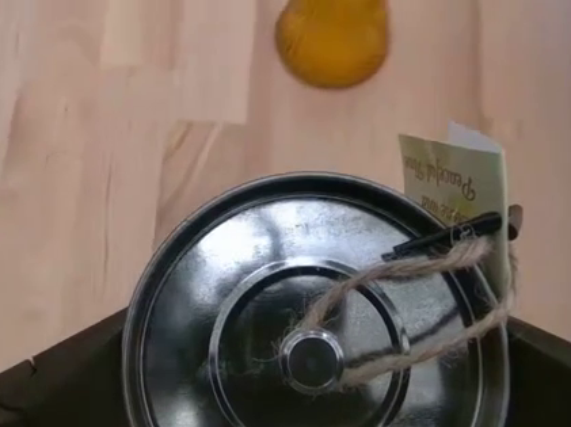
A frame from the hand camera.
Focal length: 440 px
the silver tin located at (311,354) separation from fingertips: 0.024 meters.
